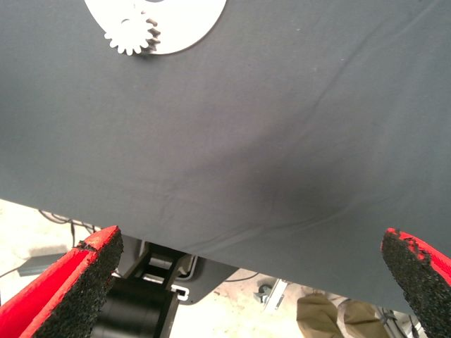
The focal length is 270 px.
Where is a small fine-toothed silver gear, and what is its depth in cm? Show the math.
Pixel: (134, 34)
Edges: (119, 52), (153, 20)
Apparent size = √((153 - 119)² + (52 - 20)²) = 47 px
Real size ≈ 4.4 cm
Distance = focal length · real size / apparent size = 270 · 4.4 / 47 = 25.3 cm
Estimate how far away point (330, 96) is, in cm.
27.4
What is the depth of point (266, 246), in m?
0.329
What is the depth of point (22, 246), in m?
1.292
